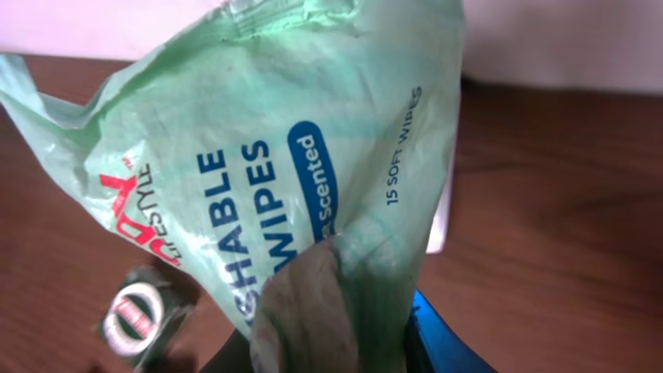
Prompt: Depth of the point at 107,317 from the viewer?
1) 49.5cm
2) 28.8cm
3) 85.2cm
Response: 2)

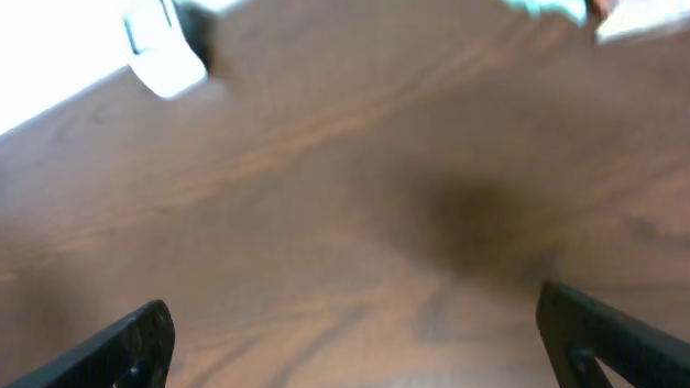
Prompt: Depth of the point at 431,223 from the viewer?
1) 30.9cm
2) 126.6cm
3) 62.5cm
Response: 1)

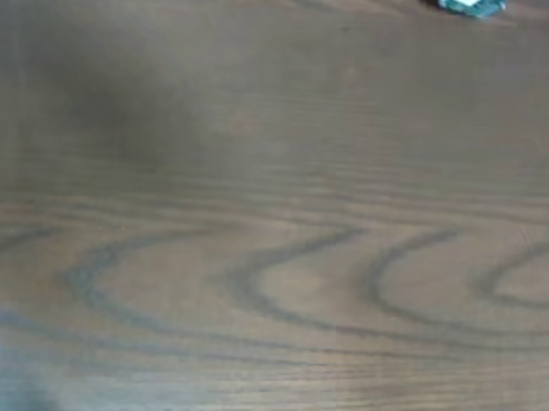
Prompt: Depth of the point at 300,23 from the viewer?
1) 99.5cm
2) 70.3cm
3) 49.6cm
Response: 3)

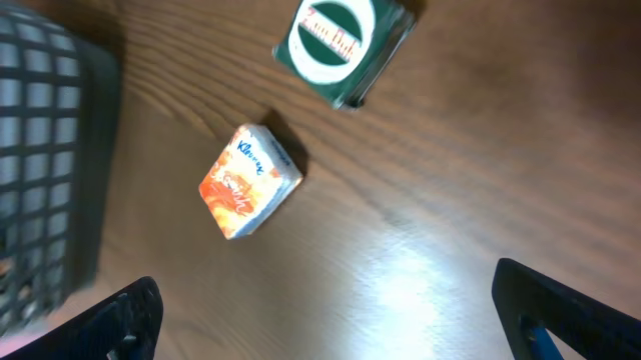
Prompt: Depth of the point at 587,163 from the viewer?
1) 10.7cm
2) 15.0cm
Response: 2)

